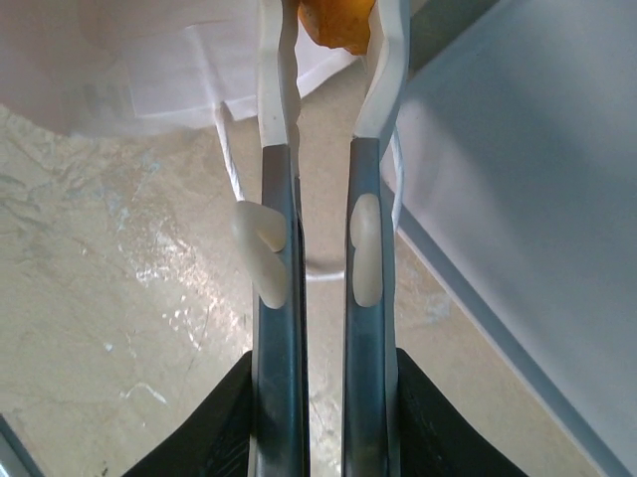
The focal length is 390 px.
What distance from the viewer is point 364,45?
0.377 feet

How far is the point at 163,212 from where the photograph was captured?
0.217 metres

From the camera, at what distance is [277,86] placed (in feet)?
0.320

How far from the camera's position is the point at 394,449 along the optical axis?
7.2 cm

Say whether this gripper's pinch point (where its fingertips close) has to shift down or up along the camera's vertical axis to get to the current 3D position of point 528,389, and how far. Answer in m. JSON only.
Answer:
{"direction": "down", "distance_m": 0.040}

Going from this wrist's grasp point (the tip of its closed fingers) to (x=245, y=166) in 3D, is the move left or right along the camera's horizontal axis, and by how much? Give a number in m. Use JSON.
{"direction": "left", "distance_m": 0.040}

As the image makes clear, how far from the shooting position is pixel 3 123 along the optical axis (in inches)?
9.28

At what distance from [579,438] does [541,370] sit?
0.034 meters

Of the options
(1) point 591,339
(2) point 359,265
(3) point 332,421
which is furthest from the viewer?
(3) point 332,421

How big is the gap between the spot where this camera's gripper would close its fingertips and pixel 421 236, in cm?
11.0

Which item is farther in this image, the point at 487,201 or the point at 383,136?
the point at 487,201

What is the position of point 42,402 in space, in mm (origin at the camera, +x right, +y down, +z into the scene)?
(-170, 103, 237)

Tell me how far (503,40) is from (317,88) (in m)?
0.090

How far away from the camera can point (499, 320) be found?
184 millimetres

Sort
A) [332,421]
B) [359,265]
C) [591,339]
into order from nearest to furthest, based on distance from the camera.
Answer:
1. [359,265]
2. [591,339]
3. [332,421]

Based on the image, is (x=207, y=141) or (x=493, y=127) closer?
(x=493, y=127)

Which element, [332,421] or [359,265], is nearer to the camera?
[359,265]

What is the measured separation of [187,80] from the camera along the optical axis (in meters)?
0.210

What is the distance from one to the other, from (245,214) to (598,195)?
171 millimetres

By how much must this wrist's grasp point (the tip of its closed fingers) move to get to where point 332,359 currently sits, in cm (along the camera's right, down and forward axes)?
(0.6, 3.1, 10.5)

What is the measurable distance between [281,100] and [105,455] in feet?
0.795

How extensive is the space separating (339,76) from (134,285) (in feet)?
0.528

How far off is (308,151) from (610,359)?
172 millimetres

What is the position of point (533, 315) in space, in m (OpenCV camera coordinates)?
(0.101, 0.037, 0.181)

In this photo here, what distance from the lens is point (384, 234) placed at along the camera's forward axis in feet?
0.268

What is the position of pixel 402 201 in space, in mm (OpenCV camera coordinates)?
(41, -17, 189)

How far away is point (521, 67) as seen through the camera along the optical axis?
17.8cm
